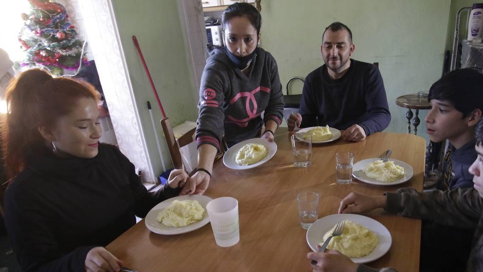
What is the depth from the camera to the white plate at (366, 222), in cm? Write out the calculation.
Edges: (309, 226), (390, 248)
True size across the view ≈ 26.8 cm
Size in pixels = √((390 − 309)² + (248 − 226)²) = 84 px
Focal length ≈ 320 px
Distance = focal length × true size ÷ size in pixels = 320 × 26.8 ÷ 84 = 102.1 cm
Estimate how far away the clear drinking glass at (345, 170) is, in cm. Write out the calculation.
Edges: (344, 152), (344, 184)
True size across the view ≈ 13.8 cm
Size in pixels = 184 − 152 = 32 px
Distance = focal length × true size ÷ size in pixels = 320 × 13.8 ÷ 32 = 138.0 cm
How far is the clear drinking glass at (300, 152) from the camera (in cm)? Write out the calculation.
Edges: (295, 134), (299, 167)
True size across the view ≈ 16.4 cm
Size in pixels = √((299 − 295)² + (167 − 134)²) = 33 px
Distance = focal length × true size ÷ size in pixels = 320 × 16.4 ÷ 33 = 159.0 cm
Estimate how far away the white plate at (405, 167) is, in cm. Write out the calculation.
Edges: (352, 170), (414, 173)
True size across the view ≈ 27.2 cm
Size in pixels = √((414 − 352)² + (173 − 170)²) = 62 px
Distance = focal length × true size ÷ size in pixels = 320 × 27.2 ÷ 62 = 140.4 cm
